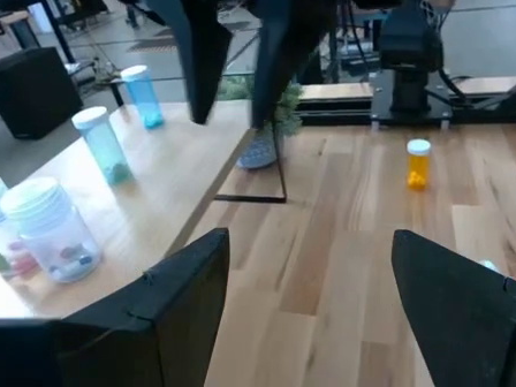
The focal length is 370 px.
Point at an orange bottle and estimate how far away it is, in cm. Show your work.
Pixel: (418, 145)
Edge pixels: (418, 139), (418, 189)
Size in pixels = 189 - 139 = 50 px
True size ~ 6.6 cm
Distance = focal length * true size / size in pixels = 370 * 6.6 / 50 = 48.8 cm
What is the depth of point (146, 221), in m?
0.27
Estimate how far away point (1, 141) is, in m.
2.95
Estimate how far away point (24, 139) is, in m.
2.91
